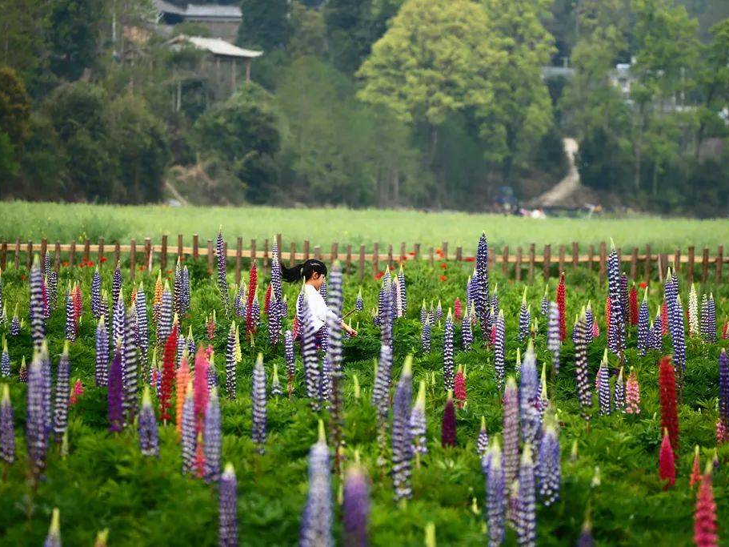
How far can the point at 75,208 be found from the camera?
218ft

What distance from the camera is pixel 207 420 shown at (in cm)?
1294

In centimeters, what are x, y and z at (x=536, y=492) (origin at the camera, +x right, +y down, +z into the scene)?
(107, 136, 1347)

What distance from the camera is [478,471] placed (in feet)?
47.5

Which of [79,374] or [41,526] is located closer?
[41,526]

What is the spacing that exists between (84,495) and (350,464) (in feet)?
5.35

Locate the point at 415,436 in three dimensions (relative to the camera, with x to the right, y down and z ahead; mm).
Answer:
(342, 1086, 14406)

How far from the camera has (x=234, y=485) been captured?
11282 mm

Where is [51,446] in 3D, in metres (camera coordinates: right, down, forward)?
(-2.11, 1.16, 14.52)

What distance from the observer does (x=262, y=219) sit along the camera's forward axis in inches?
3042

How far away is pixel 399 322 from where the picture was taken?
24484mm

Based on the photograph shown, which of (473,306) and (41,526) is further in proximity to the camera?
(473,306)

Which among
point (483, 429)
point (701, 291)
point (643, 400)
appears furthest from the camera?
point (701, 291)

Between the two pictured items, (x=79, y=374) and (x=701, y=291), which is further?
(x=701, y=291)

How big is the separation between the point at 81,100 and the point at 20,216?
2416 centimetres

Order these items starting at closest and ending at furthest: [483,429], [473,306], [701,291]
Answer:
[483,429]
[473,306]
[701,291]

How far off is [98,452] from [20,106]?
176ft

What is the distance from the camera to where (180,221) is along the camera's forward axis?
66.3 meters

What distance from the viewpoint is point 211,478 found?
42.9 feet

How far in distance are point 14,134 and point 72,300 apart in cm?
4478

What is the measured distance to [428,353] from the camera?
21.9 m

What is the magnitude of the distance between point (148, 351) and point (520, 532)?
959 centimetres

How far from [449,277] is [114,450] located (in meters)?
22.9
